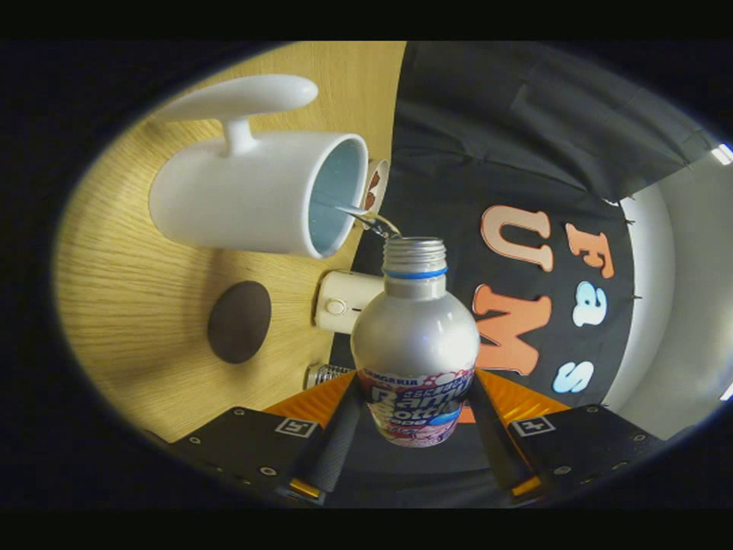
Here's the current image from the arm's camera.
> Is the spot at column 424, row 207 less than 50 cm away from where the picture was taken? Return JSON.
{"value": false}
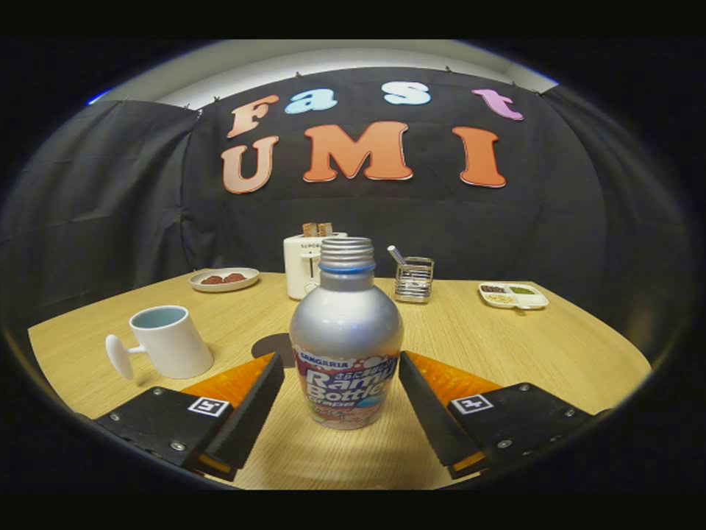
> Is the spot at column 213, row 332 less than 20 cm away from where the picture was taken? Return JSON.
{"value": false}
